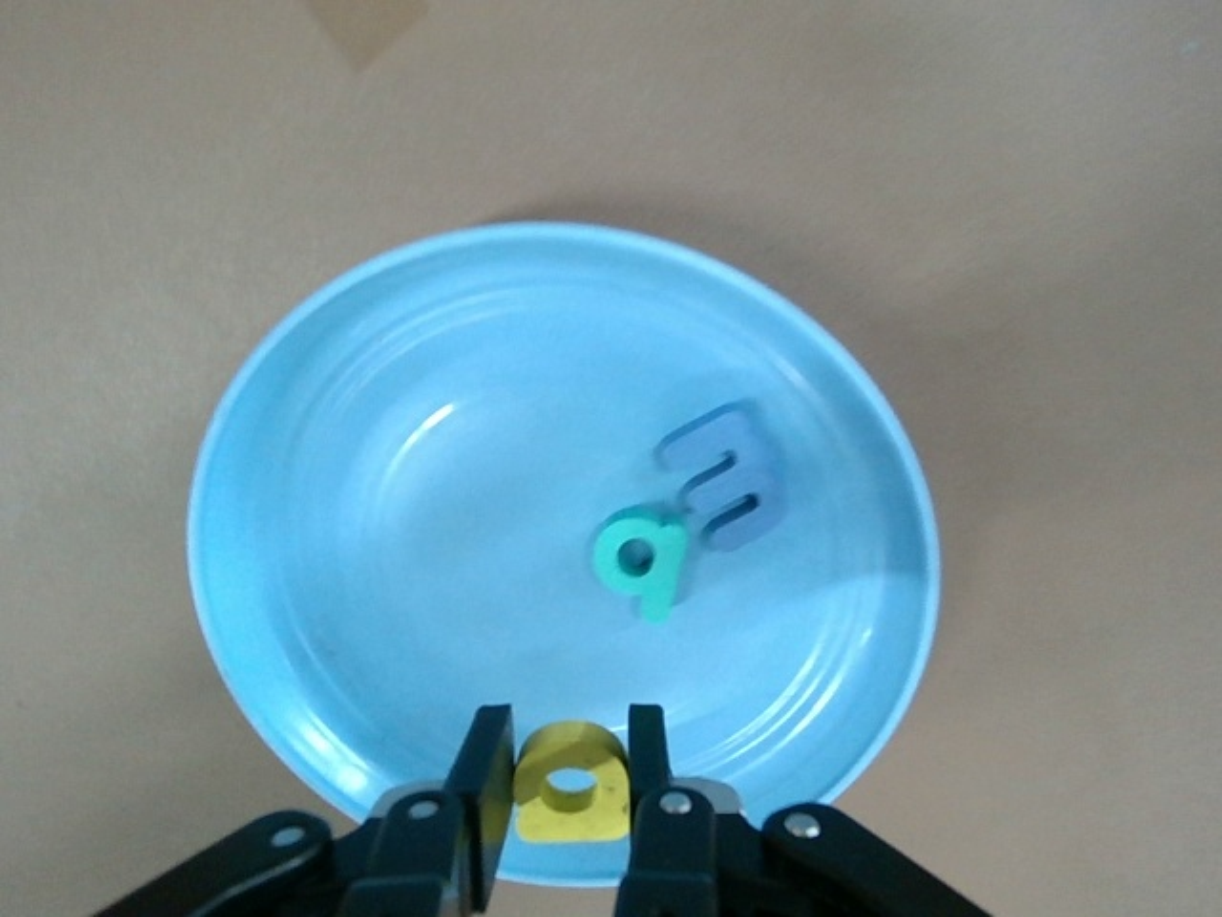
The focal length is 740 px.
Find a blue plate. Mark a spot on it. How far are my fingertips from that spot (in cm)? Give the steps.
Where the fingertips would meet: pixel (570, 746), depth ≈ 16.4 cm
Blue plate: pixel (344, 631), depth ≈ 22.1 cm
Forward = object depth - fingertip depth = 22.1 - 16.4 = 5.7 cm
Right of the fingertips ≈ -7.1 cm
Down from the fingertips ≈ -1.3 cm
Total distance = √(forward² + right² + down²) = √(5.7² + (-7.1)² + (-1.3)²) = 9.2 cm
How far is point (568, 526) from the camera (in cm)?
20.9
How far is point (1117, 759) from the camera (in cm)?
23.1
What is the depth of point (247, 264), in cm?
19.3
